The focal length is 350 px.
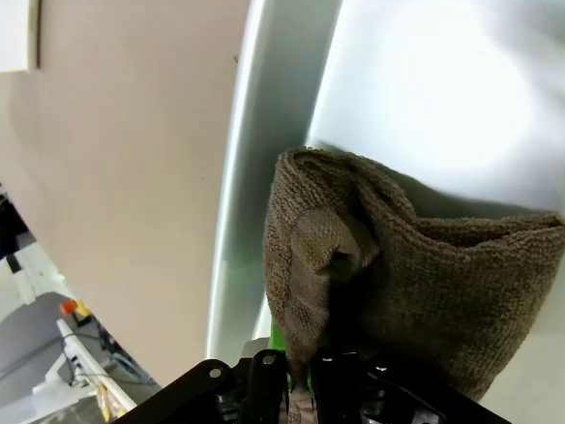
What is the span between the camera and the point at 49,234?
419mm

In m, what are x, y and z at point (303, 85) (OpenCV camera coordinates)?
(0.007, -0.042, 0.113)

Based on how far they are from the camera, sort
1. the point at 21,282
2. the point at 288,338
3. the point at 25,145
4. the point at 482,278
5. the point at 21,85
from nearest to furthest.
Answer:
the point at 482,278 → the point at 288,338 → the point at 21,85 → the point at 25,145 → the point at 21,282

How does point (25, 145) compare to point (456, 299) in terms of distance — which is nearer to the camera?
point (456, 299)

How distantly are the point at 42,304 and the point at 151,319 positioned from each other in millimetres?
3514

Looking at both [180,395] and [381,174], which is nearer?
[180,395]

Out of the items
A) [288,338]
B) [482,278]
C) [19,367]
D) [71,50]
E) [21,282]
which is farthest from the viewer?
[19,367]

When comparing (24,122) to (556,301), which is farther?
(24,122)

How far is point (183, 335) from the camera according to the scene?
0.871 ft

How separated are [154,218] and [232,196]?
0.373ft

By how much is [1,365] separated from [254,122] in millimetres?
3910

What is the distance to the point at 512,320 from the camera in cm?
8.1

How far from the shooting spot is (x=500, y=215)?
9.8cm

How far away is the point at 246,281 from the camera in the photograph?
0.534 ft

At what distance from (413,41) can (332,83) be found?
0.103 feet

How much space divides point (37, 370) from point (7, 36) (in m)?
3.769

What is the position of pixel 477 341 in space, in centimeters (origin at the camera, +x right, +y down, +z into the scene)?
(5.7, 3.7, 8.7)

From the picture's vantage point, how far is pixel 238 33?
13.1 cm

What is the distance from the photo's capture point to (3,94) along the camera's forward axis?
37.9 centimetres

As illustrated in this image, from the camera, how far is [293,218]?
0.342 ft

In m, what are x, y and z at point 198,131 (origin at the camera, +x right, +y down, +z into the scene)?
(-0.040, -0.039, 0.165)

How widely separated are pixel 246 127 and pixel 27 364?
3.926 meters

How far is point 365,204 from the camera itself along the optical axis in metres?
0.102
